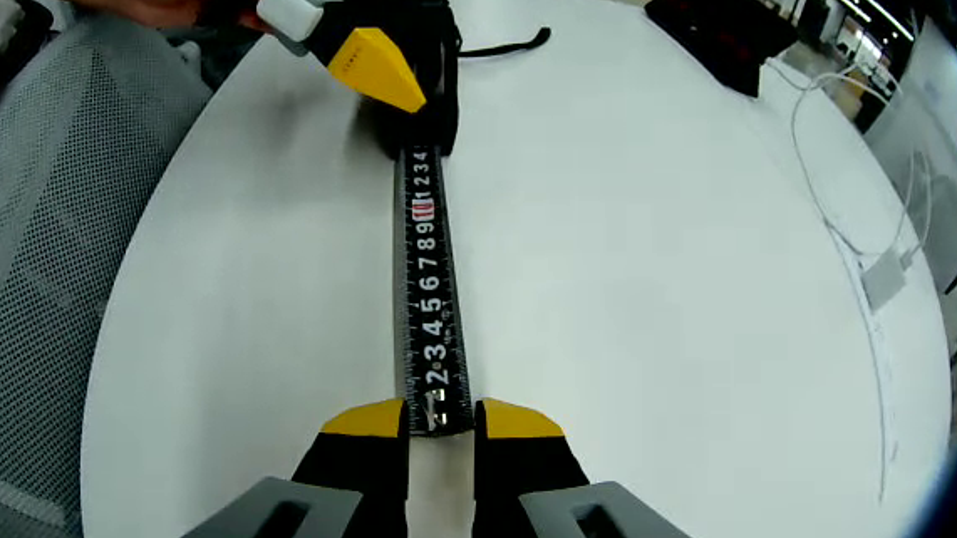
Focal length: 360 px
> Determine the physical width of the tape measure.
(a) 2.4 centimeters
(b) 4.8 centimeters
a
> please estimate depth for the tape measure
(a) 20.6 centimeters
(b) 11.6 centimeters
b
